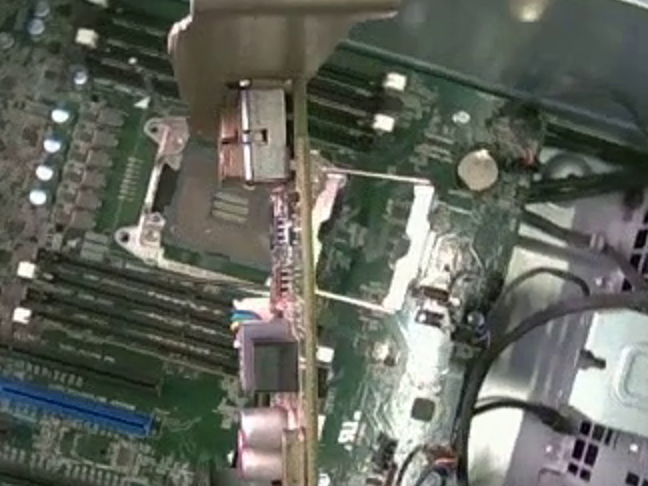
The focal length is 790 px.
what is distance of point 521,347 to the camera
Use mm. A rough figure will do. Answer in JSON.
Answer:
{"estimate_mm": 421}
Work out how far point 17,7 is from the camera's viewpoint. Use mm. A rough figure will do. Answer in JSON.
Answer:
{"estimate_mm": 381}
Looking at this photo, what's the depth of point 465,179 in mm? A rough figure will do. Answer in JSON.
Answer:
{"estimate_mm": 405}
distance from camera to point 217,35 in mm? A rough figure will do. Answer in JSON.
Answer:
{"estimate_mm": 107}
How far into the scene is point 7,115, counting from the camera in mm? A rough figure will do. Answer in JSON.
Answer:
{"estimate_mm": 377}
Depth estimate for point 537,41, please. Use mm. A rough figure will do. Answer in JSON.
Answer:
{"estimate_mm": 333}
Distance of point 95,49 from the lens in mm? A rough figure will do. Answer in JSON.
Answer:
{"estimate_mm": 380}
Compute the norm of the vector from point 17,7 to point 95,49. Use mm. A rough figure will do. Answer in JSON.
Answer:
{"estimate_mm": 45}
